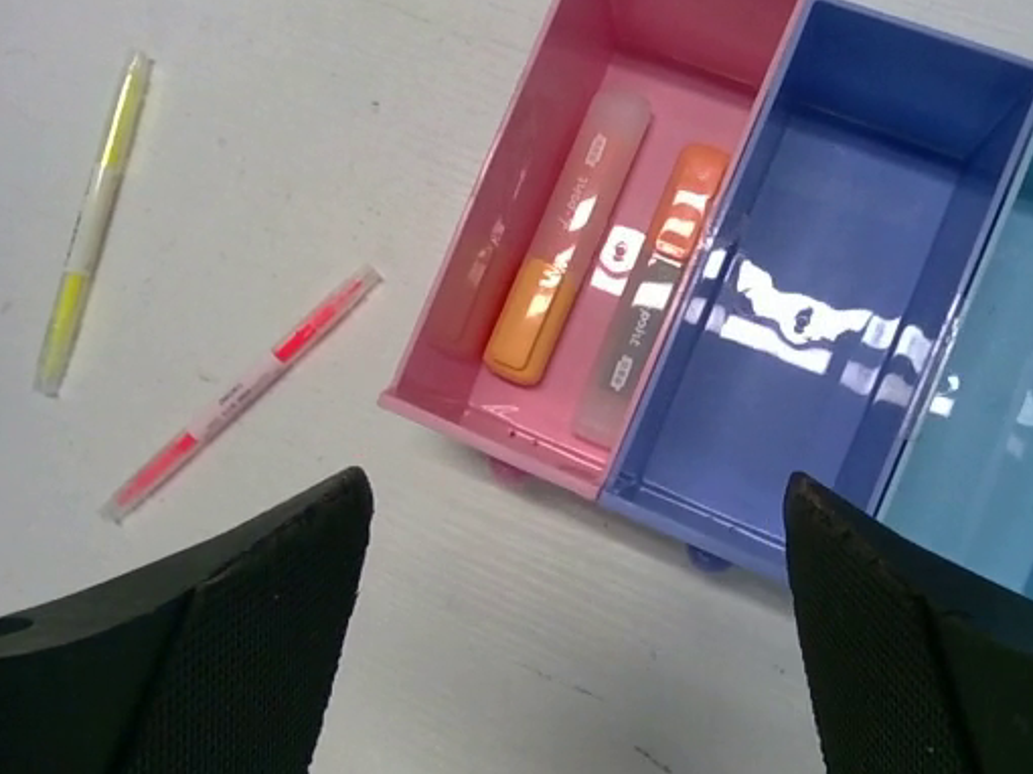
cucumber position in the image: cucumber not found
orange-capped white marker (x, y): x=653, y=292
stick position in the image: x=92, y=223
pen (x, y): x=244, y=390
